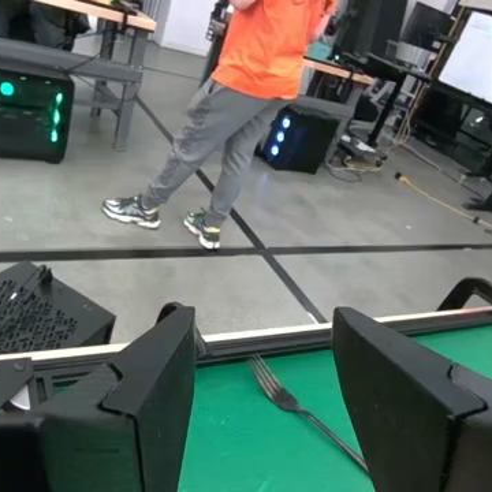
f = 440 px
How far are the tips of the gripper jaws from the dark fork at (295, 409)? Roughly is fine.
Answer:
15 inches
